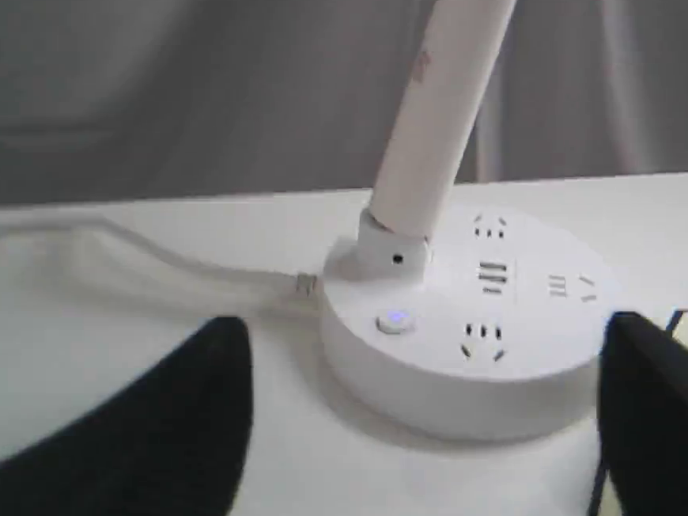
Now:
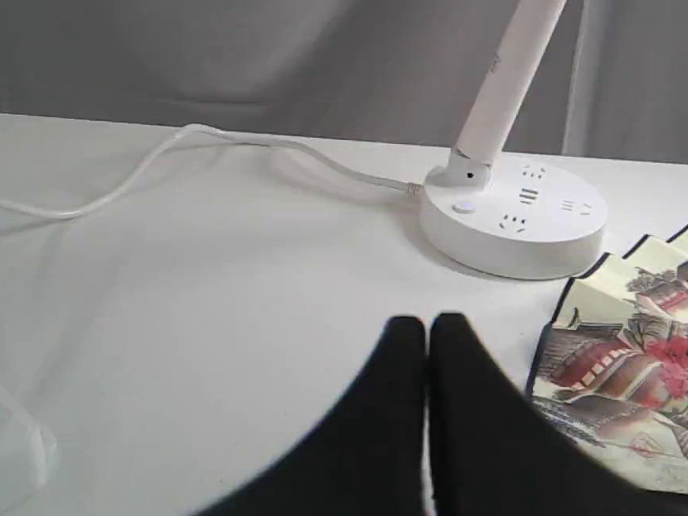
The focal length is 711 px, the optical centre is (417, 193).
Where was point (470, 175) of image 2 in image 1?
[397, 258]
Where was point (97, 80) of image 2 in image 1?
out of view
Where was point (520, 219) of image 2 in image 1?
[493, 330]
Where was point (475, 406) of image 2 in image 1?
on the gripper
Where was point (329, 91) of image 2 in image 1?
[189, 104]
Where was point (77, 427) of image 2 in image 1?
out of view
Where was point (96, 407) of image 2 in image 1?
out of view
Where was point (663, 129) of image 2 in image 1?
[586, 111]
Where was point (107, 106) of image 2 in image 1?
out of view
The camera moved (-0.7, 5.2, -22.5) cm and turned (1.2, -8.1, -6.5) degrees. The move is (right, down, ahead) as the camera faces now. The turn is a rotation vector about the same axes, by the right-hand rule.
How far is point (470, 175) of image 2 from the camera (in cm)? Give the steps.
Same point in image 1: (397, 258)
Lens distortion: small
Corrected for the turn = (397, 258) rotated by (-1.2, 8.1, 6.5) degrees = (490, 276)
Disparity in y = 276 − 175 = 101 px
Pixels from centre = 276 − 193 = 83 px
Depth = (focal length × move down − pixels from centre × move ahead) ÷ disparity = (711 × 5.2 − 83 × (-22.5)) ÷ 101 = (3697.2 − (-1867.5)) ÷ 101 = 5564.7 ÷ 101 = 55.1 cm
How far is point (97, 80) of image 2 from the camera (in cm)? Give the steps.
Same point in image 1: out of view, so can't triangulate
Depth by eye ≈ 141.8 cm
